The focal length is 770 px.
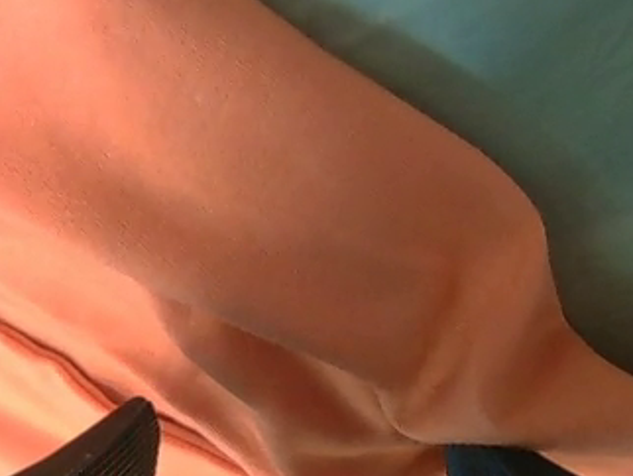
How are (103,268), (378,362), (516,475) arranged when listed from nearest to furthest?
(516,475), (378,362), (103,268)

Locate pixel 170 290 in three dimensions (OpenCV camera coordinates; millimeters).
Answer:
(-24, 9, 127)

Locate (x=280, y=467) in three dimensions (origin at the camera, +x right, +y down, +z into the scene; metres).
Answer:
(-0.007, 0.044, 0.144)

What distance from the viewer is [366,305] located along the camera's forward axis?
0.378ft

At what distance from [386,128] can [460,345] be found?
1.32 inches

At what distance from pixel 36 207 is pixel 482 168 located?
7.1 cm

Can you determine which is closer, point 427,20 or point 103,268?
point 427,20

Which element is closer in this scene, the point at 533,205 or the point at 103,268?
the point at 533,205

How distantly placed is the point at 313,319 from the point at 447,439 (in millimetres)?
29

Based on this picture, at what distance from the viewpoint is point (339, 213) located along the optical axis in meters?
0.11

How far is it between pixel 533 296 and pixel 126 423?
0.07 metres

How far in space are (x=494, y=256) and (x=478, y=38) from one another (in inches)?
1.17

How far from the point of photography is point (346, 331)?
0.12m

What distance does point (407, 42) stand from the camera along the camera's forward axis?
104 millimetres

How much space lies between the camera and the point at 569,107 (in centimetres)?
10.1

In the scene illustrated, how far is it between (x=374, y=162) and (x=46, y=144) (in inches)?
2.04

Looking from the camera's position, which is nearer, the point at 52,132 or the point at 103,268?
the point at 52,132

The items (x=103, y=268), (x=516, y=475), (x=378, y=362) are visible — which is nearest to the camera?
(x=516, y=475)

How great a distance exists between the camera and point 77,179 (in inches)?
4.81

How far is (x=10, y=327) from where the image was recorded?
0.17 metres

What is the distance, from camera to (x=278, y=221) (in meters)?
0.11

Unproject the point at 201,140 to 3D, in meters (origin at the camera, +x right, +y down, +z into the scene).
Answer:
(-0.016, -0.014, 0.112)

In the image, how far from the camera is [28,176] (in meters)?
0.12
